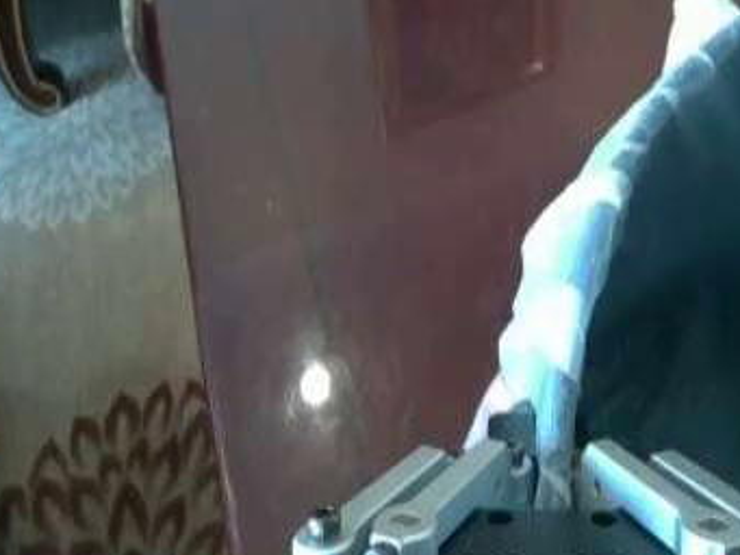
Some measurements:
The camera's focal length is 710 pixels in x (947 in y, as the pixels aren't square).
Which is the closer of the two, the liner @ column 547, row 285 or the spot at pixel column 85, row 517?

the liner @ column 547, row 285

Please tell me the depth of the spot at pixel column 146, row 92 as seen from the camera. Roughly is fine.

157 centimeters

Who's farther from the camera here, the spot at pixel column 326, row 538 or the spot at pixel column 7, row 365?

the spot at pixel column 7, row 365

What is the direct line distance between the liner @ column 547, row 285 and the spot at pixel column 287, row 430? Roughly is fine.

44 centimeters

